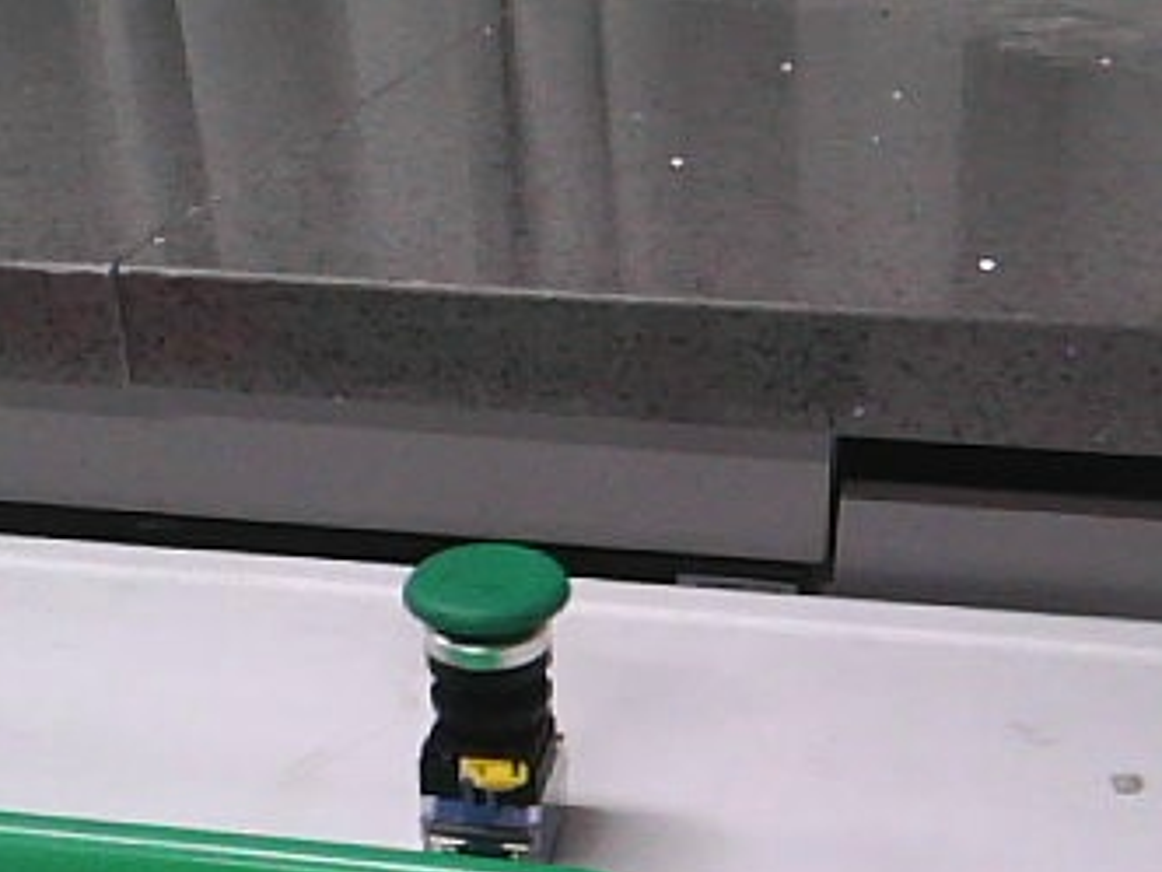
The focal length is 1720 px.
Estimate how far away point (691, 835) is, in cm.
44.0
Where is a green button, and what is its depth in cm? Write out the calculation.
Pixel: (491, 590)
Opposite edges: (404, 593), (568, 593)
Apparent size = 568 - 404 = 164 px
True size: about 3.8 cm
Distance from the camera = focal length * true size / apparent size = 1720 * 3.8 / 164 = 39.9 cm
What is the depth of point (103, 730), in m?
0.49
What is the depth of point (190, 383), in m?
0.55
